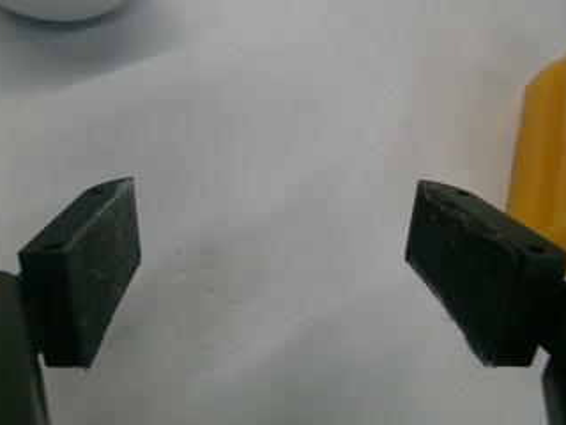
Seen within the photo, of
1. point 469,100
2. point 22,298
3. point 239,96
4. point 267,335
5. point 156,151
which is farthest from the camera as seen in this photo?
point 469,100

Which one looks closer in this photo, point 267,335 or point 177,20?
point 267,335

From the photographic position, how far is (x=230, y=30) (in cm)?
18.5

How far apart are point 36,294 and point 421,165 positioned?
0.514 feet

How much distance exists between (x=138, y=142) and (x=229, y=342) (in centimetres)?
8.5

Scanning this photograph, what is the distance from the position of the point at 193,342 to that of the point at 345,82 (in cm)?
13.6

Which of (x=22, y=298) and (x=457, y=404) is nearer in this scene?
(x=22, y=298)

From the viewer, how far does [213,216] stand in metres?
0.143

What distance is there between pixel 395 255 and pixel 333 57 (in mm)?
103

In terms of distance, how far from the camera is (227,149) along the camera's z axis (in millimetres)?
157

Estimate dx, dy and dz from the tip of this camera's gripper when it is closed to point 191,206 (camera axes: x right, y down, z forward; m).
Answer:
(-0.030, 0.002, 0.035)

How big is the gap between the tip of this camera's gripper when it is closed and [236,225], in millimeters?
39

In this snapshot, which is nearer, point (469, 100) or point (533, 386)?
point (533, 386)

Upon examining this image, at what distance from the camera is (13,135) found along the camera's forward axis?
5.49 inches

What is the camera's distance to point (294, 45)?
0.190 m

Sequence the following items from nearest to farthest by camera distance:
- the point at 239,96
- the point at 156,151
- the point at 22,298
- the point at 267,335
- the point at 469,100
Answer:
the point at 22,298 < the point at 267,335 < the point at 156,151 < the point at 239,96 < the point at 469,100

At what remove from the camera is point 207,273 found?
0.438 feet

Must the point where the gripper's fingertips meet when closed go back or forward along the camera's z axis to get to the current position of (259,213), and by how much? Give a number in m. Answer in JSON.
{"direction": "forward", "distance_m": 0.040}

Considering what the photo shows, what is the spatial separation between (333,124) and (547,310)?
0.117m

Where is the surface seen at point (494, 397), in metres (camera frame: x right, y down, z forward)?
(0.073, 0.064, 0.139)

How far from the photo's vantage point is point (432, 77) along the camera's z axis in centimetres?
20.2

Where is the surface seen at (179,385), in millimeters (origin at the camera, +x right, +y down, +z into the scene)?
(-32, 54, 117)

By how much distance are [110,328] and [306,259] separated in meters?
0.072

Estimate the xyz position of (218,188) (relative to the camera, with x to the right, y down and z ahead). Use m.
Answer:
(-0.025, -0.009, 0.148)

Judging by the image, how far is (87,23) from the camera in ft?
0.554

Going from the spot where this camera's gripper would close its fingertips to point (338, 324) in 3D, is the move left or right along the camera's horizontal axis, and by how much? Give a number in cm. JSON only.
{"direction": "right", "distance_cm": 2.4}

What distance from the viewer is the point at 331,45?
0.196 metres
